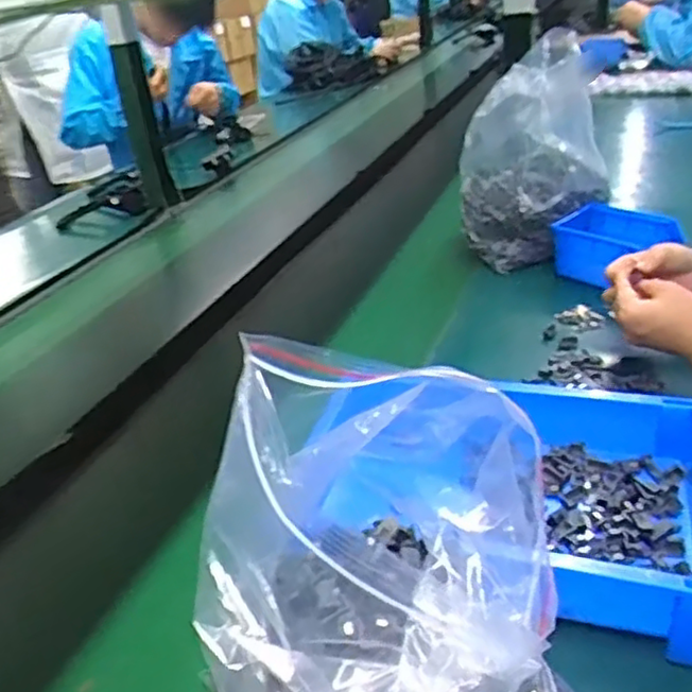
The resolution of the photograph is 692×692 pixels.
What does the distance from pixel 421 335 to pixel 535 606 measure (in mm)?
598

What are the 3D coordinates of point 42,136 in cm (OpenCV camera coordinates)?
(-107.1, -74.1, 257.5)

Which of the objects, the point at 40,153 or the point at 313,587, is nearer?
the point at 313,587

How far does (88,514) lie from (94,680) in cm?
21.5

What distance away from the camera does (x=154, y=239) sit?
145.1 centimetres

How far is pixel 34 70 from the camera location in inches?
95.89

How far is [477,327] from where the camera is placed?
35.72 inches

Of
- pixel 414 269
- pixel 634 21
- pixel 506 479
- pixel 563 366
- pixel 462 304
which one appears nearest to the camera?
pixel 506 479

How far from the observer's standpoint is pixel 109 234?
150.4 cm

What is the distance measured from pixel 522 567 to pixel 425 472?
0.07m

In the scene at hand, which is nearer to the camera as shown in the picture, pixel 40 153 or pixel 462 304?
pixel 462 304

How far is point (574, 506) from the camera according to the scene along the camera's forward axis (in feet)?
1.89

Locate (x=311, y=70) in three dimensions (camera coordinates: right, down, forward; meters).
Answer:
(-0.121, -0.967, 2.560)

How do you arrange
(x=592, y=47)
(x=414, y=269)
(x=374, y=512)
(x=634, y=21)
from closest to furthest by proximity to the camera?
1. (x=374, y=512)
2. (x=414, y=269)
3. (x=634, y=21)
4. (x=592, y=47)

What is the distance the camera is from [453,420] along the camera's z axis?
0.39 m

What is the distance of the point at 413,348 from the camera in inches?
36.63

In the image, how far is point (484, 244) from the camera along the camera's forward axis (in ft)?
3.37

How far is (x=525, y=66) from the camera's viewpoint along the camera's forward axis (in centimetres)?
102.7

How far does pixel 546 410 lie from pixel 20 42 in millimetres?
2441

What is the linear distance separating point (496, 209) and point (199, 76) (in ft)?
4.93

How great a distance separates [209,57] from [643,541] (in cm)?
206.9

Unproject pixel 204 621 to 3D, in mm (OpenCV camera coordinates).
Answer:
(-67, 131, 346)

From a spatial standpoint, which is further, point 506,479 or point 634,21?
point 634,21
